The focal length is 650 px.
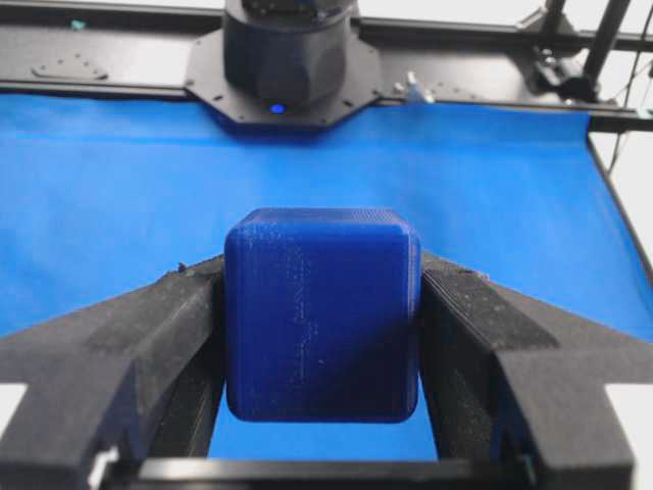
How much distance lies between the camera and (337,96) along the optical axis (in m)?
0.650

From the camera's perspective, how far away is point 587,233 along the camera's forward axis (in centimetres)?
57.3

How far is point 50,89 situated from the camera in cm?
64.9

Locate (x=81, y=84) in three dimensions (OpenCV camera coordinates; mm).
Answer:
(-239, -159, 661)

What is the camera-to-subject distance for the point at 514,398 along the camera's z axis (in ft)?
0.285

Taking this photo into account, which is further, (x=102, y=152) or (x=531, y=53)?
(x=531, y=53)

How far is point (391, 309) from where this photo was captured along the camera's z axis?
0.420ft

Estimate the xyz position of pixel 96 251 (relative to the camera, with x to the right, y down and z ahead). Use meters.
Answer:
(-0.177, 0.009, 0.523)

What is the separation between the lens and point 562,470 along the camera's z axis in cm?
7.9

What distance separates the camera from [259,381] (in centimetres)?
13.0

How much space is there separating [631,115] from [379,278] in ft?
2.159

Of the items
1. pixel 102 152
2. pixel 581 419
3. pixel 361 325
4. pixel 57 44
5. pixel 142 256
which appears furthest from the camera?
pixel 57 44

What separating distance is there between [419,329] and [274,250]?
0.126ft

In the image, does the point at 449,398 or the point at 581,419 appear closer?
the point at 581,419

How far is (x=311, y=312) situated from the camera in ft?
0.421

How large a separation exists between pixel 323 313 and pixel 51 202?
490mm

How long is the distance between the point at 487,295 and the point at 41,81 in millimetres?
648

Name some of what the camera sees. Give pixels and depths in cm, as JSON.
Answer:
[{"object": "block", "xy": [323, 315], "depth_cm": 12.8}]
